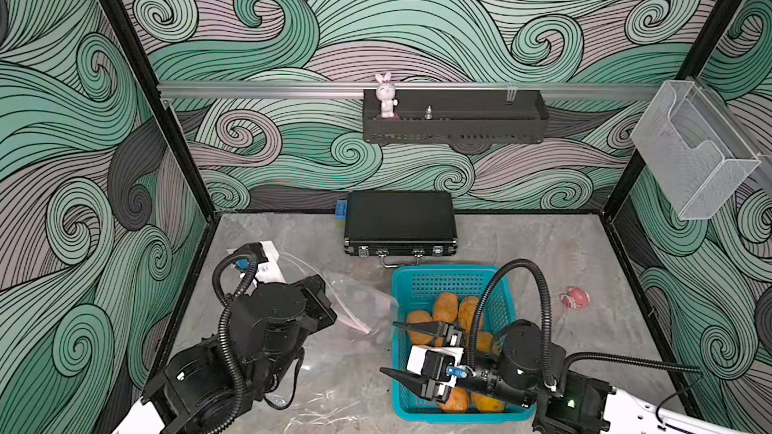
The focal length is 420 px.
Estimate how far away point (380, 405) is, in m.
0.872
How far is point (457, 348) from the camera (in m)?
0.559
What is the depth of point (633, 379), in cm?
91.1
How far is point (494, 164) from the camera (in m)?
1.163
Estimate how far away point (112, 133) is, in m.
0.859
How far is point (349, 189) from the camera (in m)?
1.215
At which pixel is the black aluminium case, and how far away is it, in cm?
(370, 215), 116.6 cm
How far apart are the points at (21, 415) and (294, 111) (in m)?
0.785
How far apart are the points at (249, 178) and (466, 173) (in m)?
0.613
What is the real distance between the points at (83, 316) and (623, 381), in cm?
109.3
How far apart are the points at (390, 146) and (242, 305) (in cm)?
78.1
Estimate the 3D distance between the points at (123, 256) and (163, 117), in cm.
35.1
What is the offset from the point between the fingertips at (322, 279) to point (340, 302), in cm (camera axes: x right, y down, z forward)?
3.1, 3.2, -2.8
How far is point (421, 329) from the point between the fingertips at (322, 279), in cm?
17.3
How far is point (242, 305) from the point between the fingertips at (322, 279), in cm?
22.8
